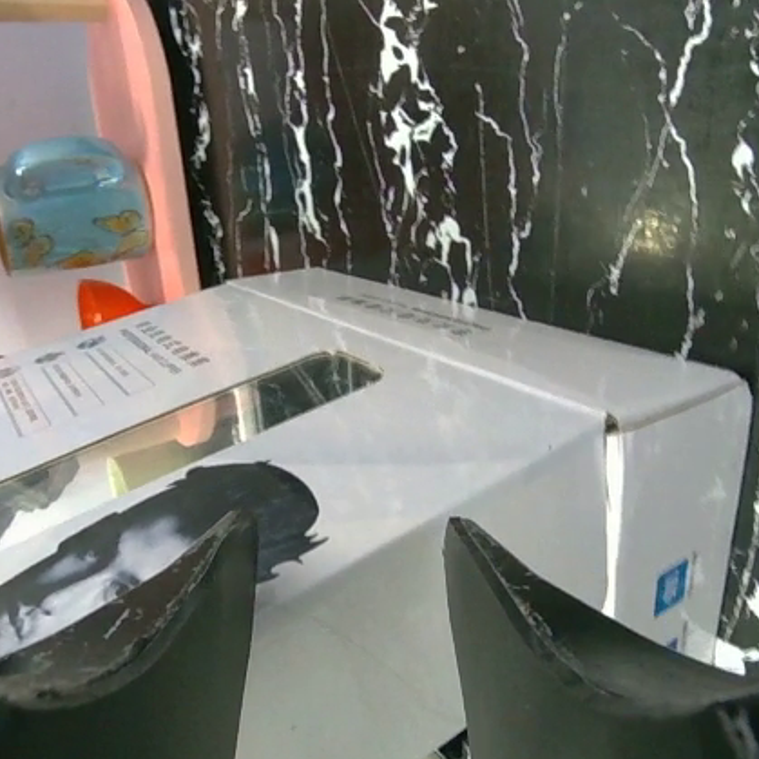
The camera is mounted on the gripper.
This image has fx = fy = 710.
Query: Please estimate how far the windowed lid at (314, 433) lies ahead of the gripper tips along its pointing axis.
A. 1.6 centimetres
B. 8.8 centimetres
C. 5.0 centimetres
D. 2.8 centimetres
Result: C
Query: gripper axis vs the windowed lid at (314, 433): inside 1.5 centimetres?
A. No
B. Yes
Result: A
